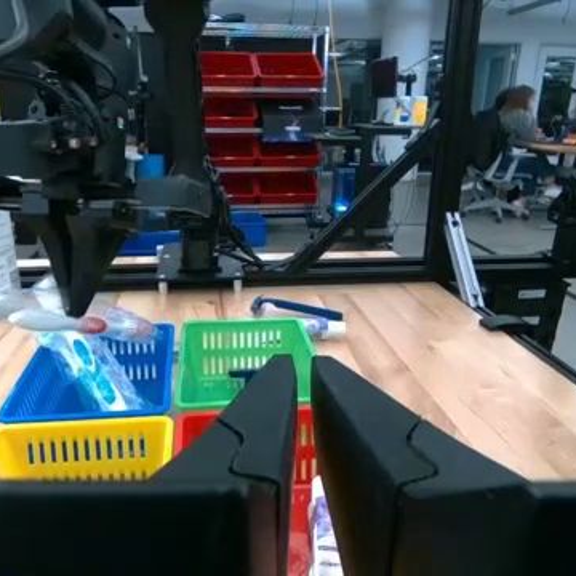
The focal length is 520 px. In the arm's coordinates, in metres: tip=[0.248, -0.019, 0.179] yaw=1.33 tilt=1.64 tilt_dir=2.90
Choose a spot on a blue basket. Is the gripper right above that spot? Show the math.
Blue basket: pixel (45, 399)
Where the gripper would land: below the picture
Gap right in the picture ~ -0.169 m
Gap up in the picture ~ 0.252 m
Picture right, in the arm's axes = (cos(yaw), sin(yaw)) = (cos(1.33), sin(1.33)) = (0.238, 0.971)
Picture up, in the arm's axes = (-sin(yaw), cos(yaw)) = (-0.971, 0.238)
Move = gap right * picture right + gap up * picture up = -0.169 * (0.238, 0.971) + 0.252 * (-0.971, 0.238) = (-0.285, -0.104) m
New position = tip + move = (0.248, -0.019) + (-0.285, -0.104) = (-0.037, -0.123) m
Distance to move = sqrt((-0.285)**2 + (-0.104)**2) = 0.303 m
Lined up (within 0.02 m)? 0.303 >= 0.02, so no
